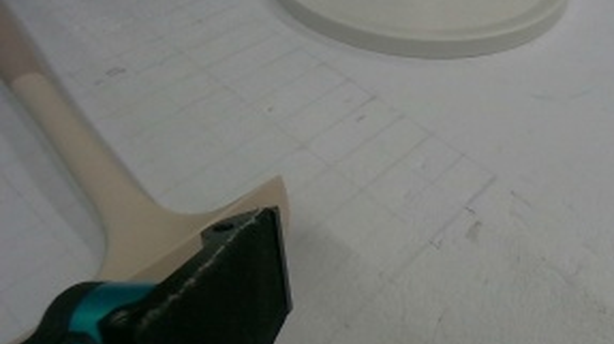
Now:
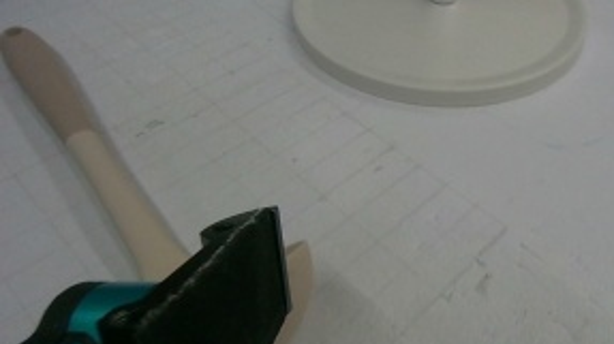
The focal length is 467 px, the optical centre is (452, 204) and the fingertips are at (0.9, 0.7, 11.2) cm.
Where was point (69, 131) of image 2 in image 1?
[14, 74]
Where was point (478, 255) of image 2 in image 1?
[467, 202]
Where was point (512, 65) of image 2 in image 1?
[497, 16]
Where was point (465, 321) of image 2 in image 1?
[456, 268]
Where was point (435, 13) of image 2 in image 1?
out of view
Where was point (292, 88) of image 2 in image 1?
[265, 38]
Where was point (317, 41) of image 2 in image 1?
out of view
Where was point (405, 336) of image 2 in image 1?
[394, 283]
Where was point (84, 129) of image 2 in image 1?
[31, 72]
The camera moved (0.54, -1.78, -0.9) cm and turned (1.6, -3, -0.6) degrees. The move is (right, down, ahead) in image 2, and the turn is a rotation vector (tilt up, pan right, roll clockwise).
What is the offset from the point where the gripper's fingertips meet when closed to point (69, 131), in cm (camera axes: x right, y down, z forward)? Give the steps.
Same point in image 1: (14, 74)
Lens distortion: small
Corrected for the turn = (14, 74) rotated by (-1.6, 3, 0.6) degrees = (62, 89)
Disparity in y = 89 − 131 = -42 px
Pixels from centre = 89 − 204 = -115 px
Depth = (focal length × move down − pixels from centre × move ahead) / disparity = (467 × (-1.78) − (-115) × (-0.9)) / (-42) = (-831.26 − 103.5) / (-42) = -934.76 / (-42) = 22.3 cm
Right of the camera ≈ -18.5 cm
Down from the camera ≈ -3.5 cm
Offset = (right, down, depth) − fingertips = (-18.5, -3.5, 22.3) − (0.9, 0.7, 11.2) = (-19.4, -4.2, 11.1) cm
If I closed now, would that point be between the fingertips? no
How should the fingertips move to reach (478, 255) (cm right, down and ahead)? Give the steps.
Same point in image 1: (467, 202)
Lens distortion: small
Corrected for the turn = (467, 202) rotated by (-1.6, 3, 0.6) degrees = (492, 215)
Disparity in y = 215 − 255 = -40 px
Pixels from centre = 215 − 204 = 11 px
Depth = (focal length × move down − pixels from centre × move ahead) / disparity = (467 × (-1.78) − 11 × (-0.9)) / (-40) = (-831.26 − (-9.9)) / (-40) = -821.36 / (-40) = 20.5 cm
Right of the camera = (x − centre x) × depth / focal length = (478 − 452) × 20.5 / 467 = 1.1 cm
Down from the camera = (y − centre y) × depth / focal length = (255 − 204) × 20.5 / 467 = 2.2 cm
Offset = (right, down, depth) − fingertips = (1.1, 2.2, 20.5) − (0.9, 0.7, 11.2) = (0.2, 1.5, 9.3) cm
If I closed now, would that point be between the fingertips? no
